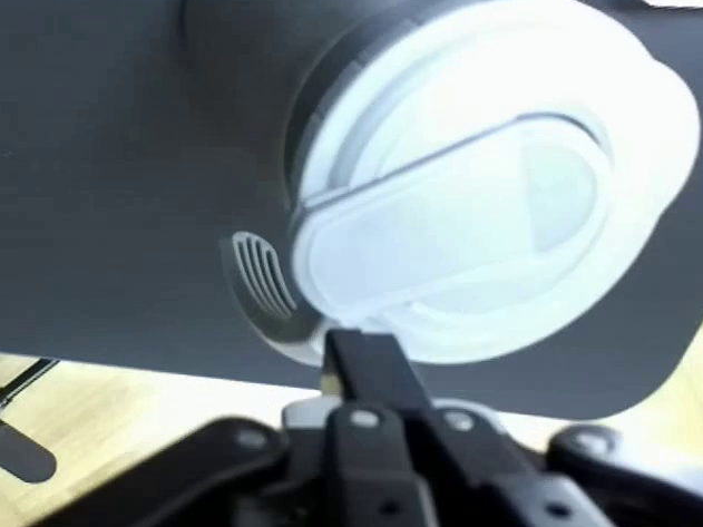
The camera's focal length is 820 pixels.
Q1. From where the camera sits, does the glare-washed pale lid at (505,75) lie nearer than point (133,333)? Answer in JSON.
A1. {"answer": true}

Q2. From where the camera sits, does point (302,38) lie nearer than point (370,204)? Answer in JSON.
A2. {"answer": false}

Q3. From where the camera sits, does point (136,445) lie nearer than point (138,182)? Answer in JSON.
A3. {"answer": false}

Q4. From where the camera sits, does point (340,286) lie nearer than point (468,461)? Answer in JSON.
A4. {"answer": false}

Q5. Using depth, how far is point (468,461) from the glare-washed pale lid at (505,75), in cm? Round it. Answer in JSON.
A5. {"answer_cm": 8}

Q6. Find the real distance, not the image one, between point (138,182) and point (133,333). In cm, please. Round it. Answer in JSON.
A6. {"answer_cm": 9}

